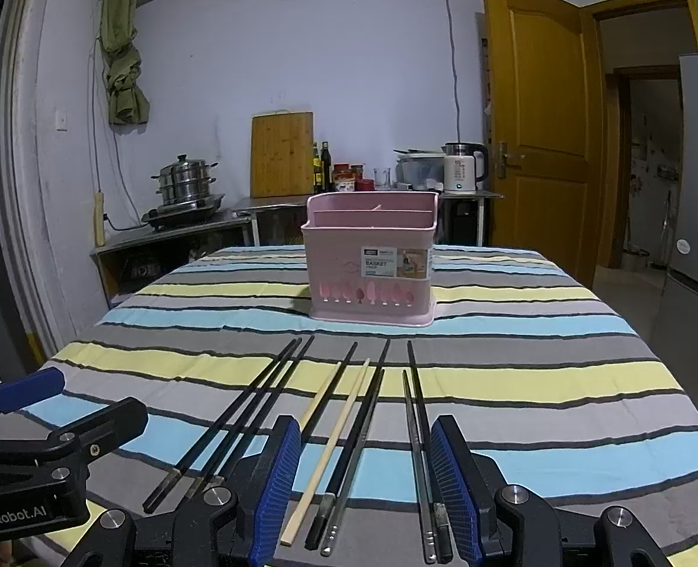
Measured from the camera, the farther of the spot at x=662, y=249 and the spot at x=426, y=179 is the spot at x=662, y=249.
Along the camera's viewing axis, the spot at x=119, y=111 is 1.44 metres out.
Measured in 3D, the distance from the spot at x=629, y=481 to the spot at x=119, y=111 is 2.12 metres.
